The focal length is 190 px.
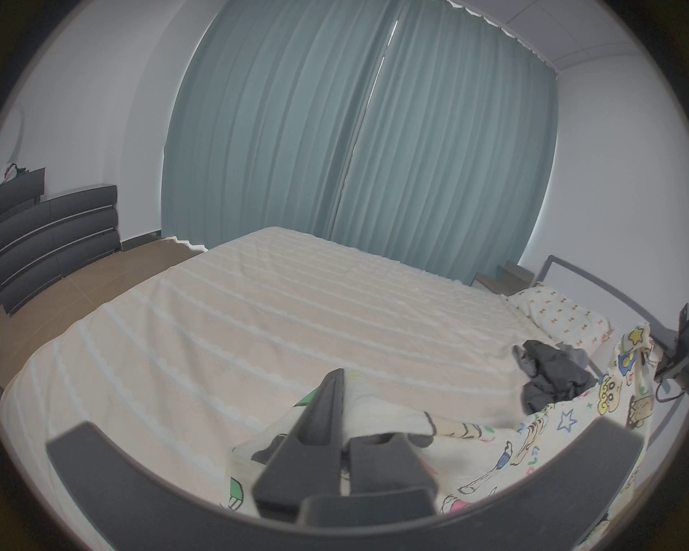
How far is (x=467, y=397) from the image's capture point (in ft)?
0.941

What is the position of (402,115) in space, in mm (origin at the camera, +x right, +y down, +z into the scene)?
(388, -1056, 961)

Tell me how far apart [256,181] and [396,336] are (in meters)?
1.367

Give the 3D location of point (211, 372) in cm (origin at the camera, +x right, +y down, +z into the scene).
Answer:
(-19.5, 14.4, 22.0)

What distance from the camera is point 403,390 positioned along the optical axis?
28.6 centimetres

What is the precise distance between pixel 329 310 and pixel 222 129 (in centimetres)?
160.4

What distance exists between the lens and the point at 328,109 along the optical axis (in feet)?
3.200

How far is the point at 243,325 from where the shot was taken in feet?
1.071

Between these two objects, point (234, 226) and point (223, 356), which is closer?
point (223, 356)

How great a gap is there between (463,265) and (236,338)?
1.572m

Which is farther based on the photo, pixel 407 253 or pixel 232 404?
pixel 407 253

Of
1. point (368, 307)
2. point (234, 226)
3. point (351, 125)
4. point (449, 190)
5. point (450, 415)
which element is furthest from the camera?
point (234, 226)

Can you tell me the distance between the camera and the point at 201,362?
8.89 inches

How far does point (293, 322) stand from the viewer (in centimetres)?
38.2

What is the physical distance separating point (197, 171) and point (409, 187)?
5.491 feet

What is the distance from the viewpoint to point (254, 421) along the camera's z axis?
0.590ft

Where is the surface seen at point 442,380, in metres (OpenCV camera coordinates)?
(0.205, 0.217, 0.324)

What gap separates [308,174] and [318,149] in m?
0.187

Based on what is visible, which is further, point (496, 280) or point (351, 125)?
point (496, 280)

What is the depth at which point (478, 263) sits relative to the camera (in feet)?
4.558

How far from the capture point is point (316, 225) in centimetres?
128.7

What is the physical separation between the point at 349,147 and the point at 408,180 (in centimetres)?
44.6

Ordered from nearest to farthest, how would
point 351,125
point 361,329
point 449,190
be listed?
1. point 361,329
2. point 351,125
3. point 449,190
